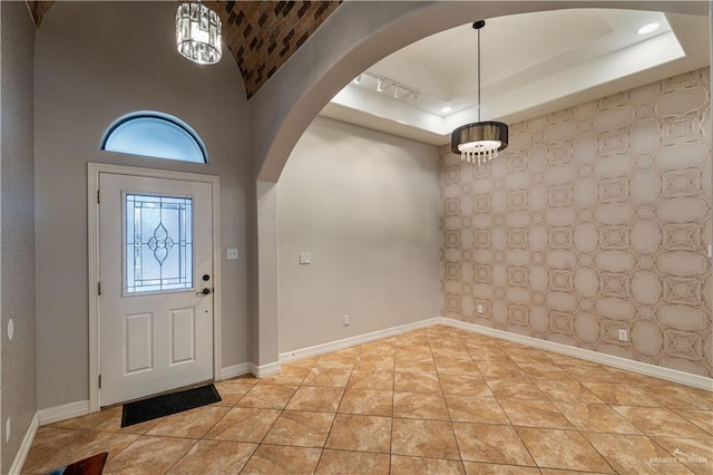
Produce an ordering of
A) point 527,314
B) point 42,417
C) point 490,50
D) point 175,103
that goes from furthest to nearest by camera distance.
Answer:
point 527,314, point 490,50, point 175,103, point 42,417

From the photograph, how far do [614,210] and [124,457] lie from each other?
5096 mm

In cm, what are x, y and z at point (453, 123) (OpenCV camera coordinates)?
(150, -176, 484)

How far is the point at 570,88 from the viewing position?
3637 millimetres

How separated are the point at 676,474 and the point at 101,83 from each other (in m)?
5.14

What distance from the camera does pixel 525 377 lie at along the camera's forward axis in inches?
131

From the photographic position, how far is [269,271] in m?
3.46

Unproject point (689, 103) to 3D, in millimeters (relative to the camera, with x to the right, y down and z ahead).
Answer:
(3323, -1341, 3145)

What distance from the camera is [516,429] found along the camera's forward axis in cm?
239

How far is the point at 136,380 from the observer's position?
9.52 ft

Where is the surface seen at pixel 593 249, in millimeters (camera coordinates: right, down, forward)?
(2842, 140, 3777)

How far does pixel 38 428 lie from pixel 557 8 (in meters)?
4.41

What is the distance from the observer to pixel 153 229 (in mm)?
3008

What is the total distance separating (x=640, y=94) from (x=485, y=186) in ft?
6.45

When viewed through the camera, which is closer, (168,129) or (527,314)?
(168,129)

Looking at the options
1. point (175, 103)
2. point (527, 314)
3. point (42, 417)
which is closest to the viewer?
point (42, 417)

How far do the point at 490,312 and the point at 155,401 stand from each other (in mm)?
4359

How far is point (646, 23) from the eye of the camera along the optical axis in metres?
2.88

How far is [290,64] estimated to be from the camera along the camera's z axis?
2.85 meters

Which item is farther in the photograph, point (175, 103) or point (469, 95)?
point (469, 95)

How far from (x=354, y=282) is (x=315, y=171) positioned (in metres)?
1.62

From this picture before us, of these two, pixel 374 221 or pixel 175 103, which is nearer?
pixel 175 103

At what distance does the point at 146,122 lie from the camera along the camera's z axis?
10.0ft
